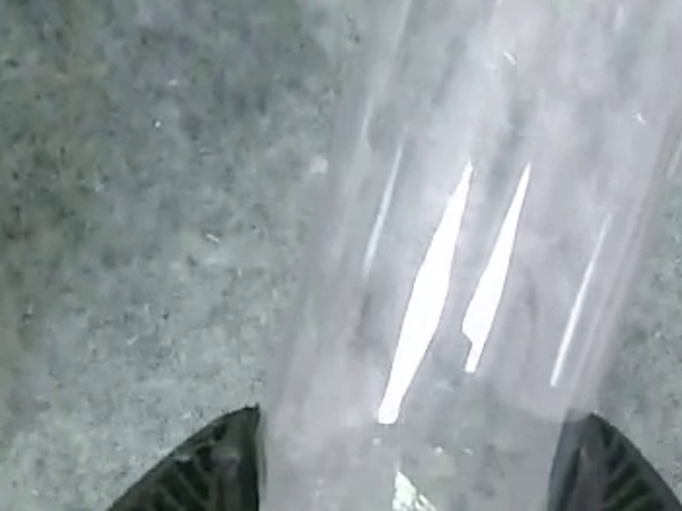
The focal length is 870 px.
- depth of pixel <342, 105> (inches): 7.1
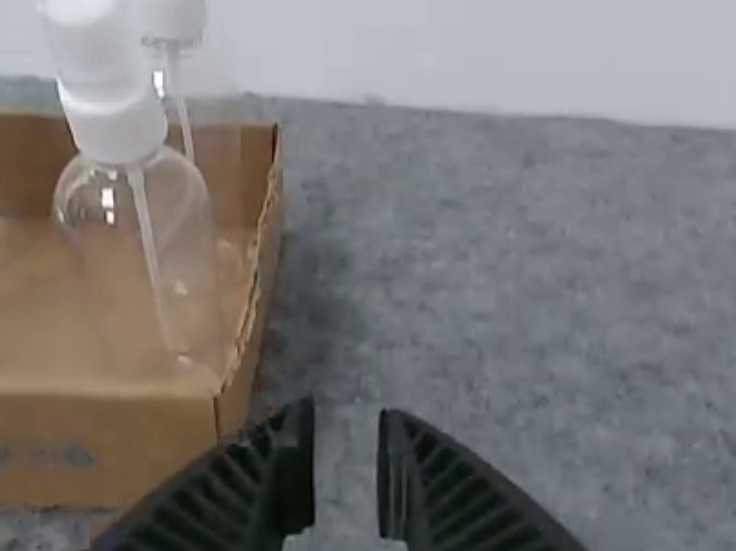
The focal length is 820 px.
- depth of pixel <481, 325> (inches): 11.6
